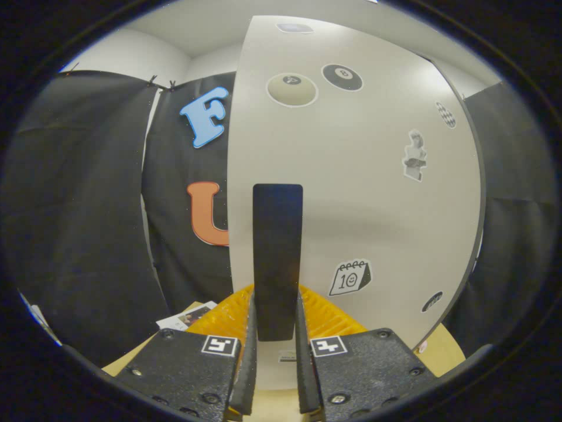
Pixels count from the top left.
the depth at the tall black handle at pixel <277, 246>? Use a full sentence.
The distance from the camera to the tall black handle at pixel <277, 246> is 0.121 meters.
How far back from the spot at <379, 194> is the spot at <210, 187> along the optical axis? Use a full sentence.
The camera's distance to the spot at <210, 187> is greater than its distance to the spot at <379, 194> by 0.689 meters.
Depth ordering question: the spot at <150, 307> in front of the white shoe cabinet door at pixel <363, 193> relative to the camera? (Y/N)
N
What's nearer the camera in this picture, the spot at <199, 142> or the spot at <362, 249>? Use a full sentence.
Between the spot at <199, 142> and the spot at <362, 249>, the one more in the foreground is the spot at <362, 249>.
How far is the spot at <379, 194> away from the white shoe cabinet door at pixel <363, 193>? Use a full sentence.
The real-world distance between the spot at <379, 194> and the white shoe cabinet door at pixel <363, 193> is approximately 0.018 meters.
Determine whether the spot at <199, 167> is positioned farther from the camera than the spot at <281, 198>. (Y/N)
Y
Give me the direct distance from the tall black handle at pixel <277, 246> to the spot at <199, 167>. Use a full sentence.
The direct distance between the tall black handle at pixel <277, 246> and the spot at <199, 167> works out to 0.874 meters.
